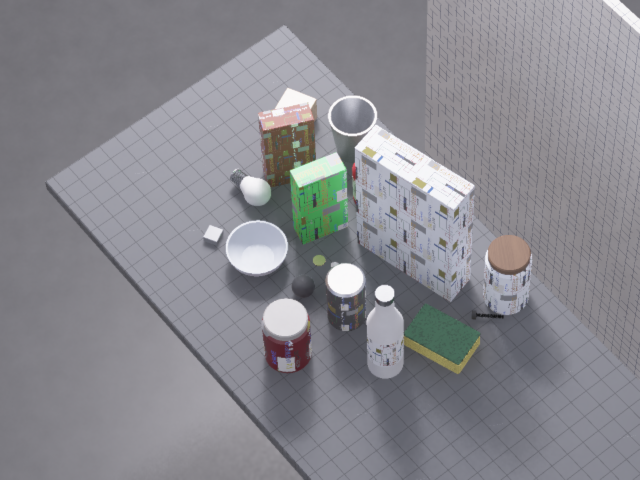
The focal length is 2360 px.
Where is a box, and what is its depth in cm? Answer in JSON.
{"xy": [414, 212], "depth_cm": 385.0}
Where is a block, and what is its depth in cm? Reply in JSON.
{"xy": [213, 235], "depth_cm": 407.3}
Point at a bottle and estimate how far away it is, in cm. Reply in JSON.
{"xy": [385, 335], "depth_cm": 381.2}
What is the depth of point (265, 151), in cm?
403.8
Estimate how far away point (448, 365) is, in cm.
392.6
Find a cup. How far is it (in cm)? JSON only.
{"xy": [351, 124], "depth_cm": 416.1}
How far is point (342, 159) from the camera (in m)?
4.163
